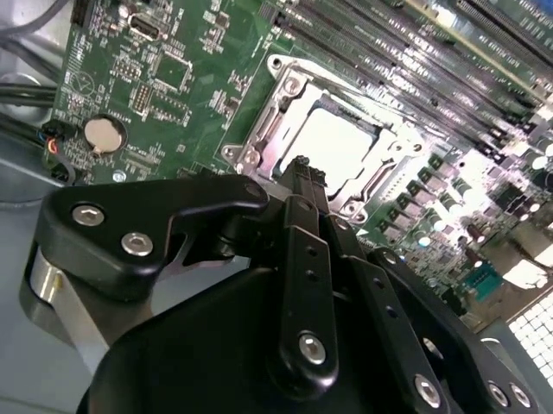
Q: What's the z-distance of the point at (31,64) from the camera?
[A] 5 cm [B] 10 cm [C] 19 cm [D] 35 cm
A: C
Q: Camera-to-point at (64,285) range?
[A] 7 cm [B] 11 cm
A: A
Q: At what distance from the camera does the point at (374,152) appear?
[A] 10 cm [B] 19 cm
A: B
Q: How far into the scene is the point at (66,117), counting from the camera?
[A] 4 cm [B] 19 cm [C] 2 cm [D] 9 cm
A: B
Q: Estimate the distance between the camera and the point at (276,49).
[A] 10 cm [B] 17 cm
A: B
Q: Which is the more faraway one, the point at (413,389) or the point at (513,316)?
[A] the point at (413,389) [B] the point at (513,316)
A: B
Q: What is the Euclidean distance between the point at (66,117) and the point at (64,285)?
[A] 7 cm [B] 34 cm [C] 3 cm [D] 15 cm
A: D
